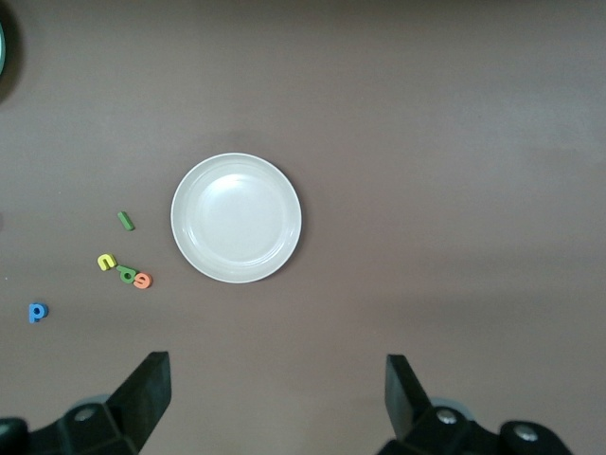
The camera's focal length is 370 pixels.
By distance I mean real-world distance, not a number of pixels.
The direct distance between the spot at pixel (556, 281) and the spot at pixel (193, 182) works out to 59.3 cm.
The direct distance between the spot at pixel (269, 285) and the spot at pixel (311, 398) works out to 20.7 cm.
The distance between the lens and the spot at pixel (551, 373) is 59.8 cm.
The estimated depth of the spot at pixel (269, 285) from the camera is 59.3 cm.
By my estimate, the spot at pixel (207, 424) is 62.8 cm from the camera.
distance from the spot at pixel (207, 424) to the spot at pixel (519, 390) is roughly 52.9 cm
